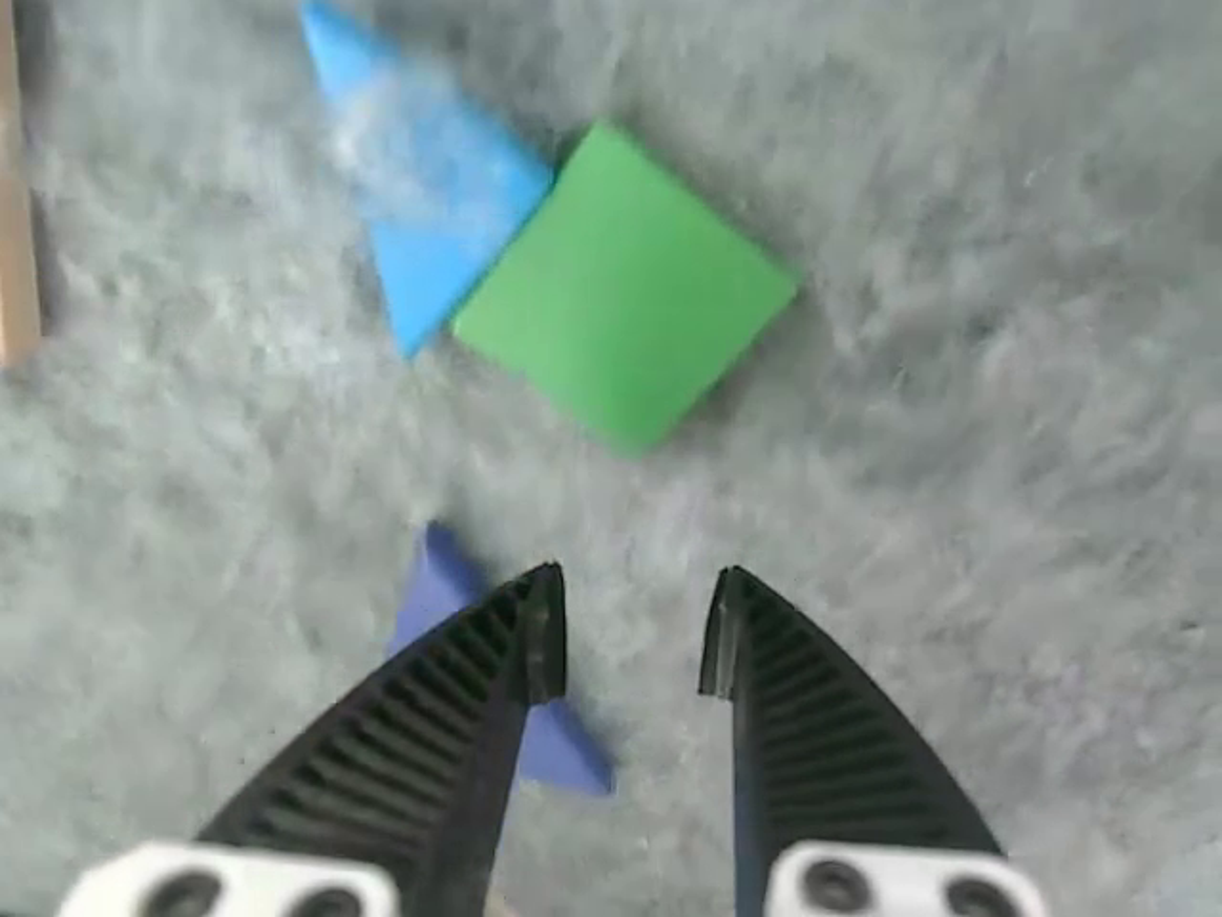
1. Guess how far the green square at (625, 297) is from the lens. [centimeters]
12.0 cm
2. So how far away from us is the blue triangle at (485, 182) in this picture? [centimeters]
10.8 cm
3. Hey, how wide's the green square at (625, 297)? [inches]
1.4 in
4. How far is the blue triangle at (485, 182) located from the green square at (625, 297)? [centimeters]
2.4 cm
